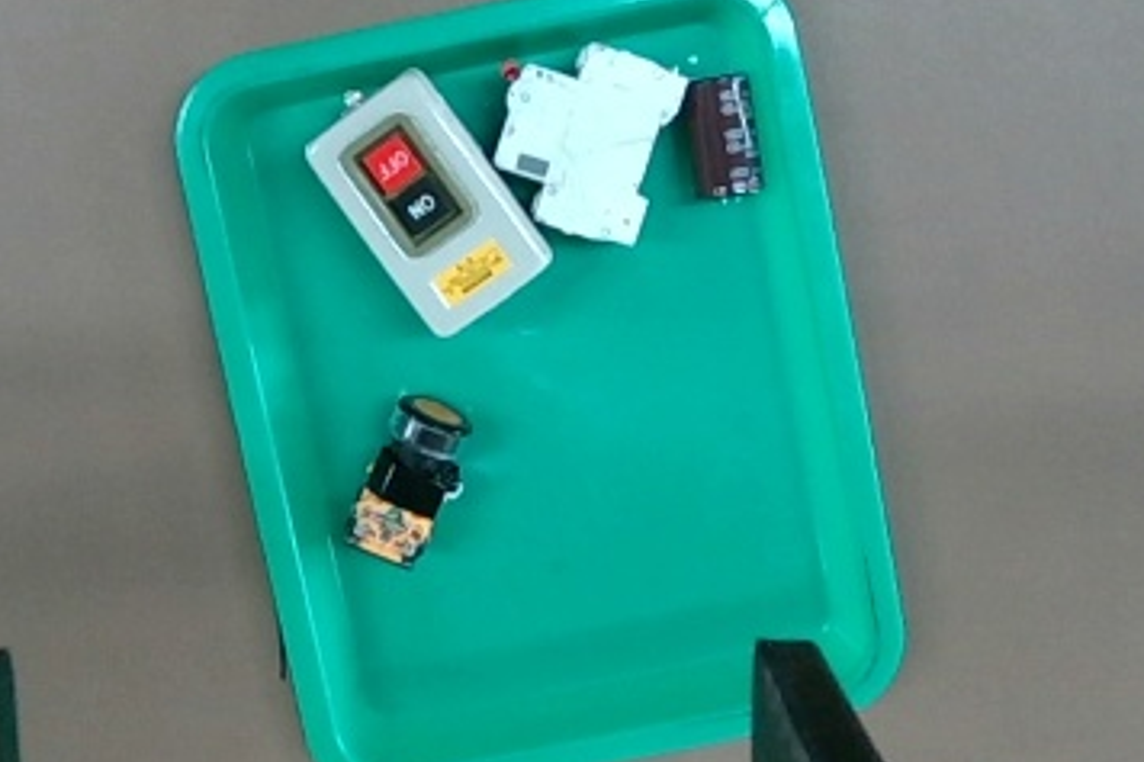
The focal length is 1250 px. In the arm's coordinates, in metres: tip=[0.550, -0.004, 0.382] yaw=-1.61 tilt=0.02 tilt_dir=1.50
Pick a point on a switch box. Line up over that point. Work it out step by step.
Switch box: at (425, 217)
Where the gripper would land: (458, 279)
Offset right in the image ≈ -0.013 m
Offset up in the image ≈ 0.026 m
Image right, in the arm's axes = (cos(yaw), sin(yaw)) = (cos(-1.61), sin(-1.61)) = (-0.039, -0.999)
Image up, in the arm's axes = (-sin(yaw), cos(yaw)) = (0.999, -0.039)
Move = offset right * image right + offset up * image up = -0.013 * (-0.039, -0.999) + 0.026 * (0.999, -0.039) = (0.026, 0.012) m
Goal = tip + move = (0.550, -0.004) + (0.026, 0.012) = (0.576, 0.008) m
Distance to move = sqrt(0.026^2 + 0.012^2) = 0.029 m
Already lined up (within 0.02 m)? 0.029 >= 0.02, so no
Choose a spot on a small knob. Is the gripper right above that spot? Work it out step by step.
Small knob: at (412, 483)
Where the gripper would land: (458, 279)
Offset right in the image ≈ -0.021 m
Offset up in the image ≈ -0.090 m
Image right, in the arm's axes = (cos(yaw), sin(yaw)) = (cos(-1.61), sin(-1.61)) = (-0.039, -0.999)
Image up, in the arm's axes = (-sin(yaw), cos(yaw)) = (0.999, -0.039)
Move = offset right * image right + offset up * image up = -0.021 * (-0.039, -0.999) + (-0.090) * (0.999, -0.039) = (-0.089, 0.024) m
Goal = tip + move = (0.550, -0.004) + (-0.089, 0.024) = (0.461, 0.020) m
Distance to move = sqrt((-0.089)^2 + 0.024^2) = 0.092 m
Lined up (within 0.02 m)? 0.092 >= 0.02, so no
